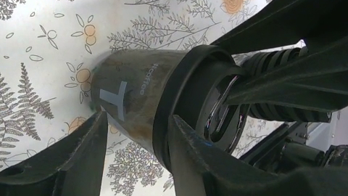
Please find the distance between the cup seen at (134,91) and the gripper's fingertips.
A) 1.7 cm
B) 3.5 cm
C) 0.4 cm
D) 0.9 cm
B

